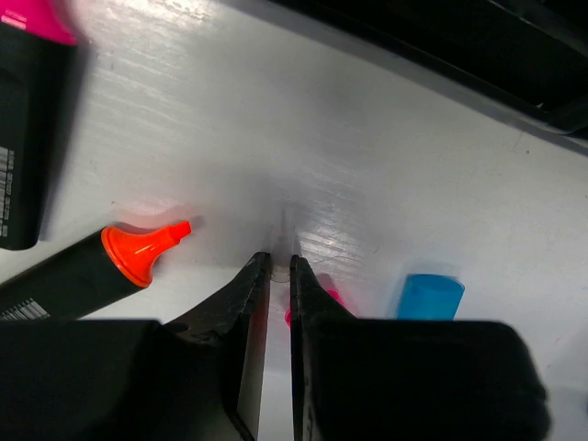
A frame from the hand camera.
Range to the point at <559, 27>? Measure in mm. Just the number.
85
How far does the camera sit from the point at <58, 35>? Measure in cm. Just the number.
10
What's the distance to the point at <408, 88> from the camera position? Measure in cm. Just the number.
13
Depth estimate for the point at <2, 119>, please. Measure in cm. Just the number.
10
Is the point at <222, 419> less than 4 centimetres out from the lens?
nope
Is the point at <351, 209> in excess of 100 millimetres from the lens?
yep
